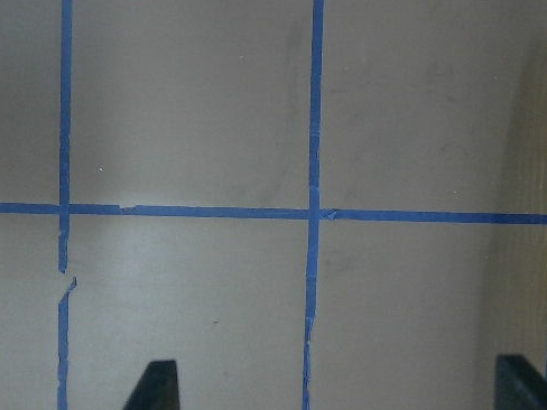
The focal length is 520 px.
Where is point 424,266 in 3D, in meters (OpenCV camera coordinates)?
(0.146, 0.059, 0.501)

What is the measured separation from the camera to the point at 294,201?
50.3 centimetres

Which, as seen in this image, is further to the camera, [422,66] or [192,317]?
[192,317]

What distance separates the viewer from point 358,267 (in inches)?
19.86

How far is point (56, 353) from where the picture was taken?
0.529 m

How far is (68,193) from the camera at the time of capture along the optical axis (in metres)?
0.514

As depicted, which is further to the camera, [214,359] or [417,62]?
[214,359]

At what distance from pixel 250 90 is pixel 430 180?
19.4 centimetres

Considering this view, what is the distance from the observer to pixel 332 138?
0.495m

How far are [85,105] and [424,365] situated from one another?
0.414 meters

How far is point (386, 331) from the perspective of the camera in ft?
1.667

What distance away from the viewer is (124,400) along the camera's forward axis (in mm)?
528

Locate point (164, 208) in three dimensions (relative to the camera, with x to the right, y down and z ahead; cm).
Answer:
(-10.6, 0.4, 51.1)

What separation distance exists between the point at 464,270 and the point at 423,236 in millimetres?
52

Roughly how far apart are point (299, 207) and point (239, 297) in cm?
10.6

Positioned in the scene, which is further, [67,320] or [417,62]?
[67,320]

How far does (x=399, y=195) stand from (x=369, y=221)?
38 millimetres

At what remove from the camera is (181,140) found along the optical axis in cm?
50.4

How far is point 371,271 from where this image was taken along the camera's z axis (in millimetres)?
504

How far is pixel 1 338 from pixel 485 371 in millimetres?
477

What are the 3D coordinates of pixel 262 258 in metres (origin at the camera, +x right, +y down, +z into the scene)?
(-0.010, 0.052, 0.509)
